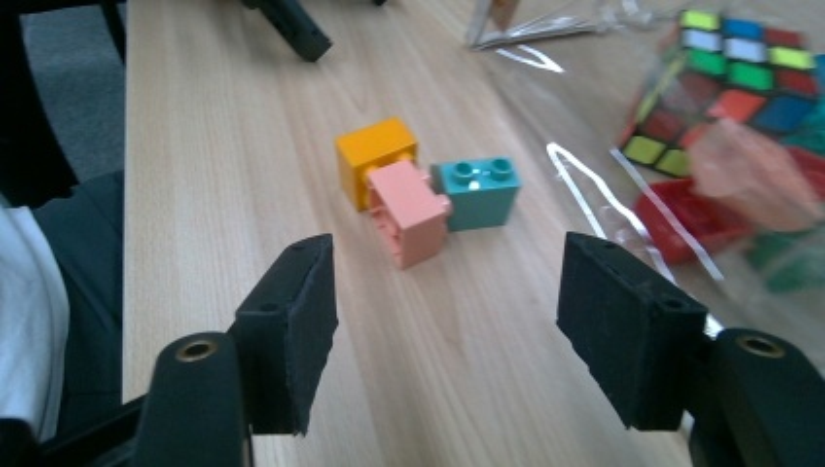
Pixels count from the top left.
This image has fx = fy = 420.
Q1. Between the pink brick near 409,211 and the teal brick near 475,193, how far is it, in millimetres?
A1. Approximately 31 mm.

Q2. What's the distance to the pink brick near 409,211 from the camera position, in millimetres?
A2. Approximately 162 mm.

Q3. Depth reading at the orange brick near 376,154, in millimetres?
A3. The depth is 178 mm.

Q4. How far apart are the puzzle cube near 724,82 and the orange brick near 376,154 in real space, point to point, in millimetres?
A4. 148 mm or so.

Q5. I'd like to know the width of the teal brick near 475,193. (Unit: millimetres)
A5. 31 mm

Q6. I want to know how far the puzzle cube near 724,82 is from the camera. (Unit: millimetres)
A6. Looks like 174 mm.

